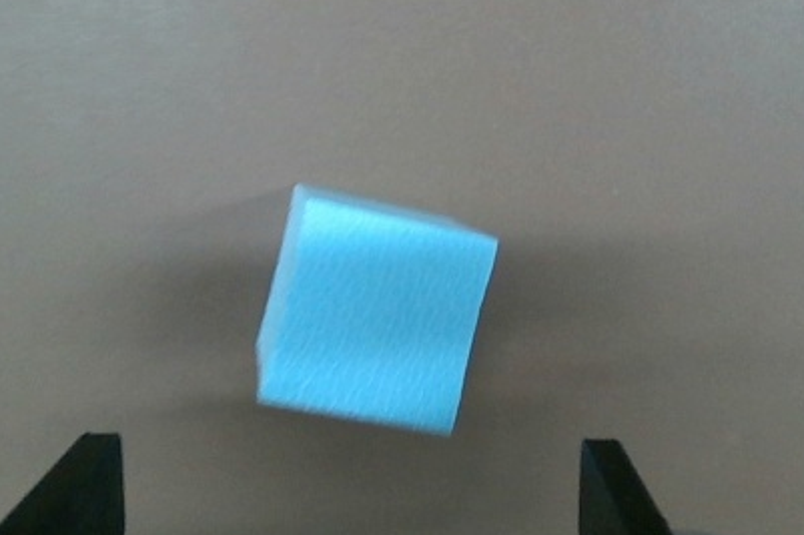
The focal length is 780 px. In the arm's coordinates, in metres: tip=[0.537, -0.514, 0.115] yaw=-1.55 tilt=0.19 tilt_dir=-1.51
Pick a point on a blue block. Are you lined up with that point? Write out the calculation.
Blue block: at (373, 311)
Spot straight below the gripper: (331, 373)
Offset right in the picture ≈ 0.011 m
Offset up in the picture ≈ 0.017 m
Picture right, in the arm's axes = (cos(yaw), sin(yaw)) = (cos(-1.55), sin(-1.55)) = (0.021, -1.000)
Picture up, in the arm's axes = (-sin(yaw), cos(yaw)) = (1.000, 0.021)
Move = offset right × picture right + offset up × picture up = 0.011 × (0.021, -1.000) + 0.017 × (1.000, 0.021) = (0.017, -0.011) m
Goal = tip + move = (0.537, -0.514) + (0.017, -0.011) = (0.554, -0.525) m
Distance to move = √(0.017² + (-0.011)²) = 0.02025 m
Lined up (within 0.02 m)? 0.02025 ≥ 0.02, so no
